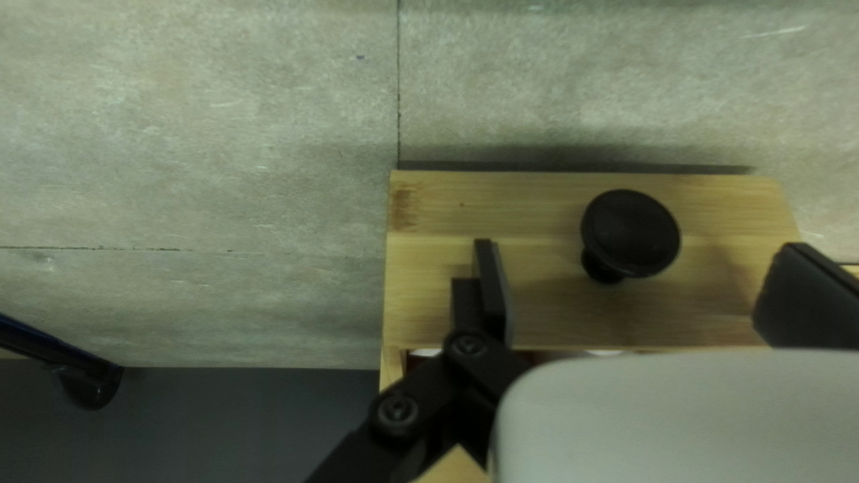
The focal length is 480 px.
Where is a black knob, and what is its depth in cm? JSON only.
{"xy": [629, 229], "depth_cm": 16.3}
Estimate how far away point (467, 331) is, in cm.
11.1
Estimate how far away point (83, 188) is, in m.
0.21
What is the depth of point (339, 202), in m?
0.22
